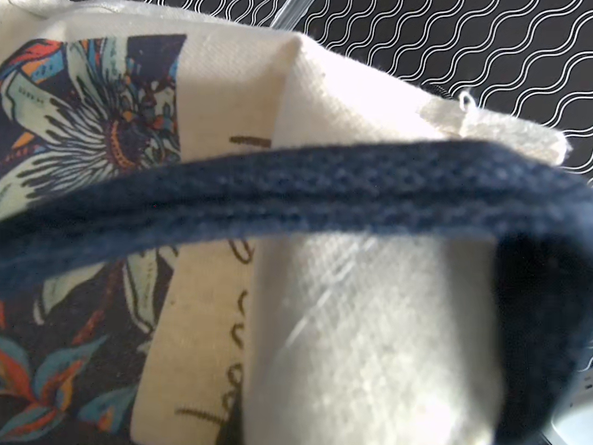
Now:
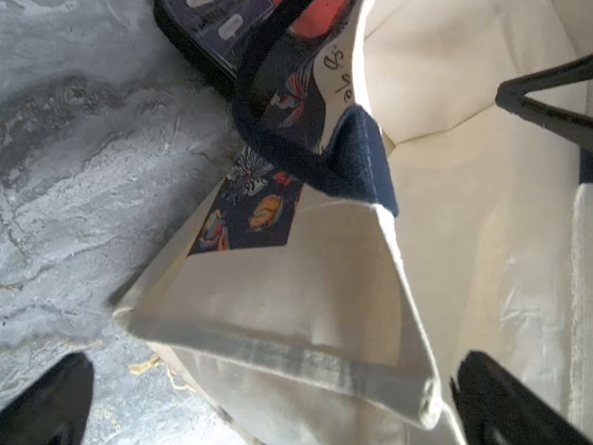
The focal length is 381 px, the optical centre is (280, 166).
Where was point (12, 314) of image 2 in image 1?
out of view
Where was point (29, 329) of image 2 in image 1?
out of view
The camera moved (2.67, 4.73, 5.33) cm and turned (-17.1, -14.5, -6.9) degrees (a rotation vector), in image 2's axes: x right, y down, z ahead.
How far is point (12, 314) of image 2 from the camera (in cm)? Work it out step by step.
Same point in image 1: out of view, so can't triangulate
Estimated depth ~ 27.1 cm
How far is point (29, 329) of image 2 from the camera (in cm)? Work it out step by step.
Same point in image 1: out of view, so can't triangulate
Estimated depth ~ 27.3 cm
